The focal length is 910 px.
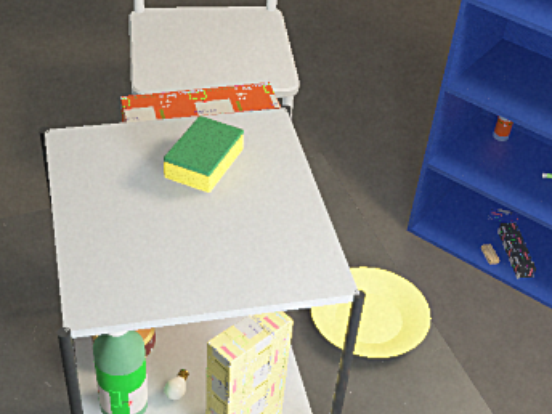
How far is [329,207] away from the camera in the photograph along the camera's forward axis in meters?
1.468

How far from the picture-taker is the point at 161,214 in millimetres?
969

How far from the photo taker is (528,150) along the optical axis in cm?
259.9

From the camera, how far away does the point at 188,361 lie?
1204 millimetres

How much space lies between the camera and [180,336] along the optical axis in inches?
48.68

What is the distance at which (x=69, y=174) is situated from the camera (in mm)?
1007

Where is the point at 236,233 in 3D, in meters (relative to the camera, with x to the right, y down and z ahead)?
(-0.042, 0.028, 0.955)

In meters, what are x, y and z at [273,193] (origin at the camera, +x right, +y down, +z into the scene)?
(-0.003, -0.014, 1.006)

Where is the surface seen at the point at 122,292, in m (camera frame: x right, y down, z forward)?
(-0.151, 0.084, 0.882)

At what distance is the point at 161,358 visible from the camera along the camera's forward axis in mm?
1205

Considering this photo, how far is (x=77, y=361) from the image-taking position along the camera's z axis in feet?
3.909

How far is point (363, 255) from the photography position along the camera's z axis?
1.392 meters
